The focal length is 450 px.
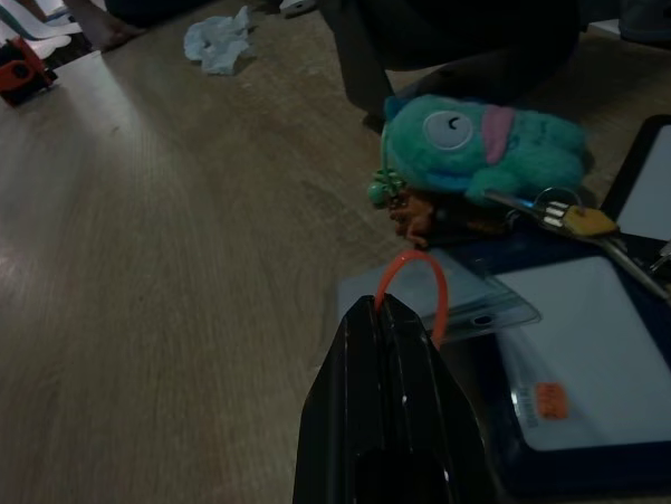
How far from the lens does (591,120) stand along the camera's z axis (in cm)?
24.5

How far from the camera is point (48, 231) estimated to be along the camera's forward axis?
36.5 centimetres

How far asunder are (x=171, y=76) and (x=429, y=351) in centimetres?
59.7

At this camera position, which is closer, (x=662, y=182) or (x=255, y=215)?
(x=662, y=182)

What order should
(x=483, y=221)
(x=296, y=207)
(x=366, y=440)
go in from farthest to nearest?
(x=296, y=207)
(x=483, y=221)
(x=366, y=440)

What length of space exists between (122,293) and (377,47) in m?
0.209

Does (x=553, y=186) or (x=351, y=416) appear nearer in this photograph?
(x=351, y=416)

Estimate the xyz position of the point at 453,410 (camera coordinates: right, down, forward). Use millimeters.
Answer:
(19, 25, 71)

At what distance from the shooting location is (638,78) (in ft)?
0.848

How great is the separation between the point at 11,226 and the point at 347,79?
321 mm

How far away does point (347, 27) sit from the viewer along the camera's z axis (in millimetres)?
258

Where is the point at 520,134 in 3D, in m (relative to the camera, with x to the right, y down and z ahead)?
(0.085, -0.054, 0.204)

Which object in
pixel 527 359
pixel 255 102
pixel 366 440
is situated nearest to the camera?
pixel 366 440

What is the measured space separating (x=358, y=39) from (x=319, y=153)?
8.4 centimetres

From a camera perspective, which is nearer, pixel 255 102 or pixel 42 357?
pixel 42 357

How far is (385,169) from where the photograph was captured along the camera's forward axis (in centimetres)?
23.1

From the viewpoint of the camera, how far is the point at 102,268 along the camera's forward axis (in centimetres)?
29.8

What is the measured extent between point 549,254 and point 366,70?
160mm

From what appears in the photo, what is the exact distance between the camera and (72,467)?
0.619 feet

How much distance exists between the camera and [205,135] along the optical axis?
0.406 meters

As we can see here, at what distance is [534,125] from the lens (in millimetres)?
209

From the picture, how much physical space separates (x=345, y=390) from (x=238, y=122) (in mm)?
369

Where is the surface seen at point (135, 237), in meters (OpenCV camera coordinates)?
(-0.139, -0.010, 0.313)
